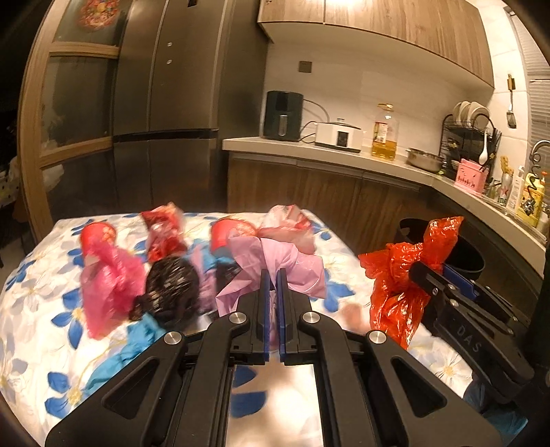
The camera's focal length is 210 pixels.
How much extra distance from the camera does the spot at pixel <242, 114> have compared with the spot at pixel <200, 180>?
Options: 246 millimeters | 160 millimeters | 104 millimeters | 378 millimeters
Answer: 160 millimeters
between the spot at pixel <268, 126> and the spot at pixel <332, 203> which is further from camera
Options: the spot at pixel <268, 126> | the spot at pixel <332, 203>
Answer: the spot at pixel <268, 126>
Between the spot at pixel <242, 114> and the spot at pixel <254, 203>, how far is it?
Options: 718 millimeters | 501 millimeters | 1475 millimeters | 1029 millimeters
Answer: 501 millimeters
Quick sanity check: the spot at pixel <254, 203> more than 2000 millimeters out from the camera?
Options: No | Yes
Answer: No
How far away from the viewer does the spot at pixel <272, 187> sit?
Options: 613 millimeters | 955 millimeters
Answer: 955 millimeters
Report the point-to-point distance between the spot at pixel <268, 126> and the spot at pixel <129, 153>.
Options: 792 millimeters | 419 millimeters | 221 millimeters | 1499 millimeters
Answer: 792 millimeters
